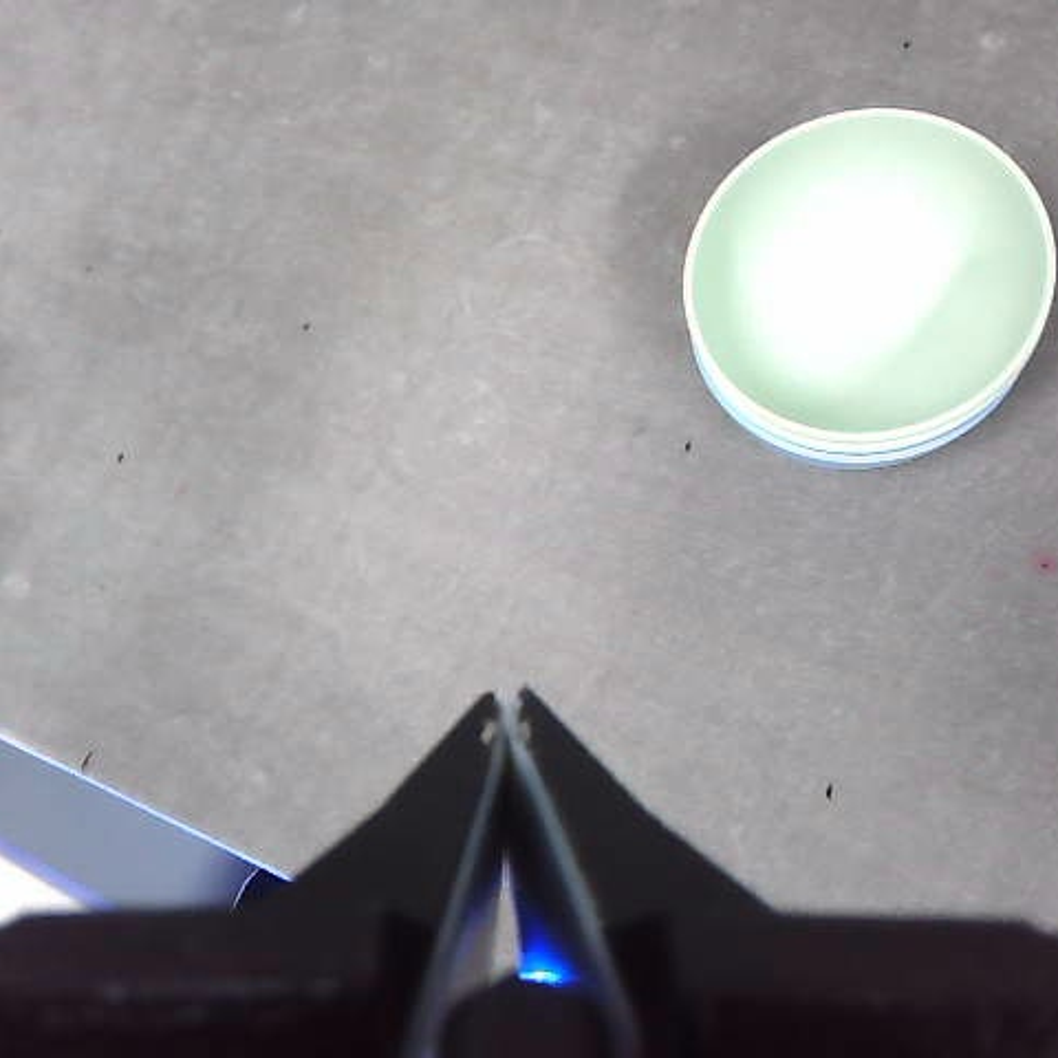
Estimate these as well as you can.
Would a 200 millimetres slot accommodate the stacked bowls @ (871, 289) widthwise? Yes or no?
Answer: yes
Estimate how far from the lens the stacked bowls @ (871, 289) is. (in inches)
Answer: 17.3 inches
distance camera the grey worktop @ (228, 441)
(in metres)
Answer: 0.523 metres
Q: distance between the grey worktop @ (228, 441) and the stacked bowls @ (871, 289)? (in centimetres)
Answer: 32.4 centimetres
